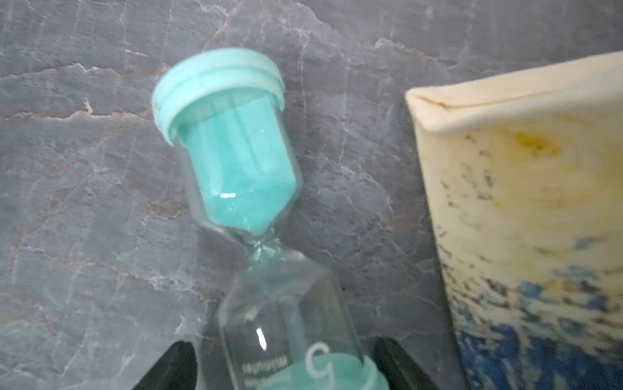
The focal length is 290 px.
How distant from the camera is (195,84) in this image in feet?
0.247

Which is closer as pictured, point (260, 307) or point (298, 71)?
point (260, 307)

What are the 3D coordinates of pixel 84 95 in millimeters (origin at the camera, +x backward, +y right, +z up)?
(-117, -101, 41)

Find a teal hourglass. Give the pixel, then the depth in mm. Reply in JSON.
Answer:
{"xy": [237, 166], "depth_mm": 85}

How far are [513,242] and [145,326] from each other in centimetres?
12.9

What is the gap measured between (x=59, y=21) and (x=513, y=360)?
0.726ft

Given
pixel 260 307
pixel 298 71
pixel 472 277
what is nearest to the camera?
pixel 260 307

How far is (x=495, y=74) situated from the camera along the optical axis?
0.127 m

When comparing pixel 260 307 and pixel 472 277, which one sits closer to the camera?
pixel 260 307

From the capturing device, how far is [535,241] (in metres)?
0.092

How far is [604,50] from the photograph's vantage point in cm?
13.1

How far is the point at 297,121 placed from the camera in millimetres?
119

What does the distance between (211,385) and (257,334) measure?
4.8 cm

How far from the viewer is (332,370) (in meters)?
0.068

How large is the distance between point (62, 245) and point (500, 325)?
16.0 cm

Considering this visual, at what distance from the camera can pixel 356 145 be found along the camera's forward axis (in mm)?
118

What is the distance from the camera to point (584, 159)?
0.279 ft

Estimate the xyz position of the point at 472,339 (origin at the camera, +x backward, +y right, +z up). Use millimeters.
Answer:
(-102, 53, -45)
